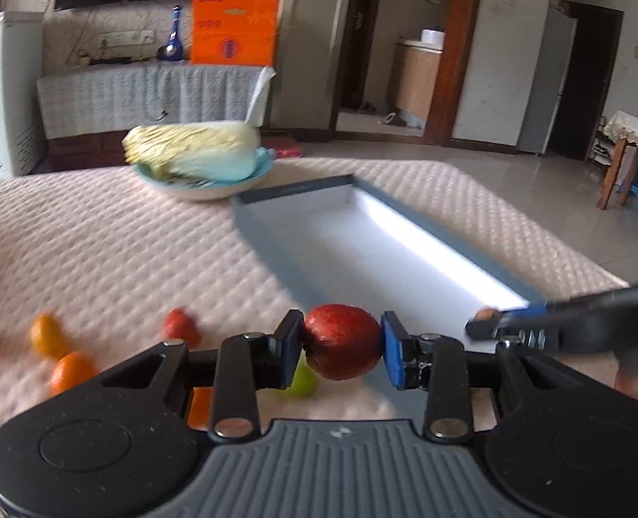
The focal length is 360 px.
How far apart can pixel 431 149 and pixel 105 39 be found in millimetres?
2417

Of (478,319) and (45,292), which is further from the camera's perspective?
(45,292)

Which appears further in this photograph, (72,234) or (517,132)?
(517,132)

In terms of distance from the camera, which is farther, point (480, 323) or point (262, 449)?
point (480, 323)

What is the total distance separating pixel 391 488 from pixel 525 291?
1.047 ft

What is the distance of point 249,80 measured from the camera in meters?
1.59

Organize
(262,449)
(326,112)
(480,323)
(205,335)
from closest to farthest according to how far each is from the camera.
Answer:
1. (262,449)
2. (480,323)
3. (205,335)
4. (326,112)

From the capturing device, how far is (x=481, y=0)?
6.517ft

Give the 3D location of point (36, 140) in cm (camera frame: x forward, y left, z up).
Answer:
(144.1, 154.0, 59.6)

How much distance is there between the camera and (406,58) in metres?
3.08

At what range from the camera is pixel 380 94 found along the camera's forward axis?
11.369 ft

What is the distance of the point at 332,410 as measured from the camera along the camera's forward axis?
0.23 metres

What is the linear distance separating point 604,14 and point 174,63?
15.178ft

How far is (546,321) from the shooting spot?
0.16 meters

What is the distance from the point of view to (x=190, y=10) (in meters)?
1.58

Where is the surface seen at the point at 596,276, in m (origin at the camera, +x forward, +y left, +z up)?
(0.403, -0.388, -0.032)

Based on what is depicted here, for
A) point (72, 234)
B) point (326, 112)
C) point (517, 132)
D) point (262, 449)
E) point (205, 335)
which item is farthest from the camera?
point (517, 132)

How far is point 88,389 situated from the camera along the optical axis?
66 mm

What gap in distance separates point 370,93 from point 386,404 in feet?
12.14

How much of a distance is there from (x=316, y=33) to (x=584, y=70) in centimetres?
337.1

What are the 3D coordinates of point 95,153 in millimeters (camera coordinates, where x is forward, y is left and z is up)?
(1557, 1155, 514)

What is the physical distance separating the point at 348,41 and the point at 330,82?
11.62 inches

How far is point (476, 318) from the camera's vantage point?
25.7 centimetres
